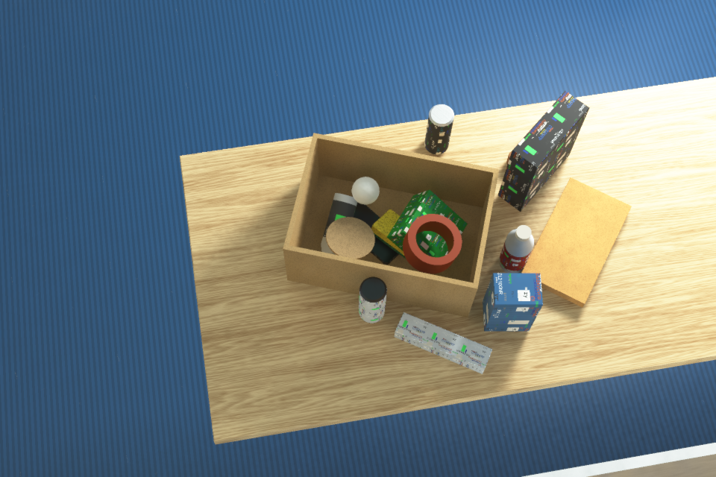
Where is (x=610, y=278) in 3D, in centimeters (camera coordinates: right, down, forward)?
(52.7, 8.3, 214.7)

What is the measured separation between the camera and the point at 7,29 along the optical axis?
3252mm

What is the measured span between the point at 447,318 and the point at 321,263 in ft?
0.976

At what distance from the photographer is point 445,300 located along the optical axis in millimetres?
2048

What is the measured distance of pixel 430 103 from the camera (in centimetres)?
316.6

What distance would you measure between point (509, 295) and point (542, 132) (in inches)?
13.41

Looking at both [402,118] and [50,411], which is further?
[402,118]

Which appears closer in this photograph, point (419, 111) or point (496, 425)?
point (496, 425)

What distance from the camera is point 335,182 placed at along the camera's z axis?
87.49 inches

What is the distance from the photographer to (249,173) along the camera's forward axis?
7.323 feet

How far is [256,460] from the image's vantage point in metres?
2.731

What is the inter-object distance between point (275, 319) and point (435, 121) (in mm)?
524

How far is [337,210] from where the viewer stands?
211.2 centimetres

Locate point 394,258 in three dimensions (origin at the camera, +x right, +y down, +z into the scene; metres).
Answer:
(0.077, 0.043, 2.155)

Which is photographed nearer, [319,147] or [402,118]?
[319,147]

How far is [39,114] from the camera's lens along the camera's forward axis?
10.281ft

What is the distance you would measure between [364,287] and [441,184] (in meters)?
0.306
